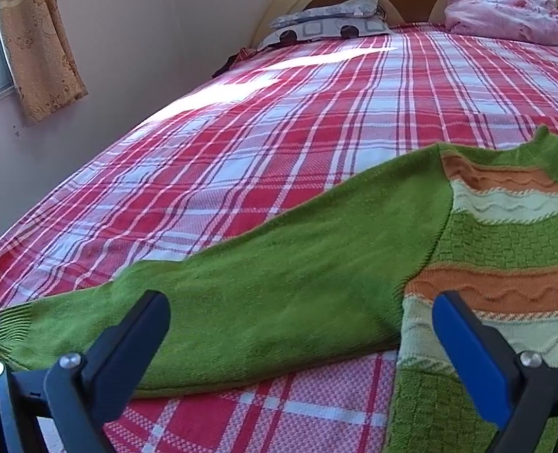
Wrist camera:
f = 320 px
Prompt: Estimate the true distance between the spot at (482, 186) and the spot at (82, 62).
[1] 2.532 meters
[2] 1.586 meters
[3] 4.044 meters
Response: [2] 1.586 meters

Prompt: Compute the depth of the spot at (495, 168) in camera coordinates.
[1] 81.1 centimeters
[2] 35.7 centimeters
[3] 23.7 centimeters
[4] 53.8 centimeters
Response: [3] 23.7 centimeters

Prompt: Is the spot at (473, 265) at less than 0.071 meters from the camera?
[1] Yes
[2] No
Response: [2] No

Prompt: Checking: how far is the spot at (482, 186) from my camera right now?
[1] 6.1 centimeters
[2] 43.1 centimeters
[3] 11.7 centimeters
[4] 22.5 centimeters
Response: [4] 22.5 centimeters

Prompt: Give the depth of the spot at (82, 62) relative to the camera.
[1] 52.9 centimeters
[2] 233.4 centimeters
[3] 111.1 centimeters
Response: [3] 111.1 centimeters

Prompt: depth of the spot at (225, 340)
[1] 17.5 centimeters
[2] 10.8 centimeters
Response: [1] 17.5 centimeters

